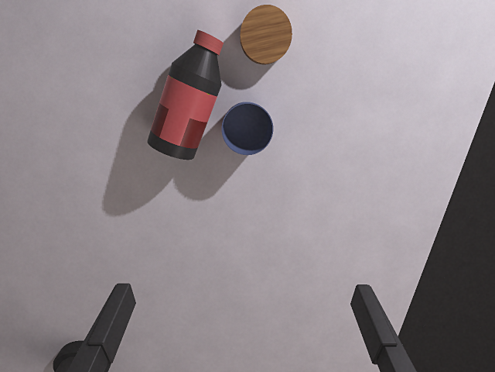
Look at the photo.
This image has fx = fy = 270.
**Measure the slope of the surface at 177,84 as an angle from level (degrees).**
26°

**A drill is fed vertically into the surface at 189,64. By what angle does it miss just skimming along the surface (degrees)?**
54°

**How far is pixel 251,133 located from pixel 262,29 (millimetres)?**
118mm

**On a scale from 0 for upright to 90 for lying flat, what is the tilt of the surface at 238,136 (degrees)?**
90°

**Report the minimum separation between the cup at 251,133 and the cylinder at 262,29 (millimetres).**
44mm

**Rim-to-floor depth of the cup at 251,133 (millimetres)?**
36mm

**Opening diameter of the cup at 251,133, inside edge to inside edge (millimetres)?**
57mm

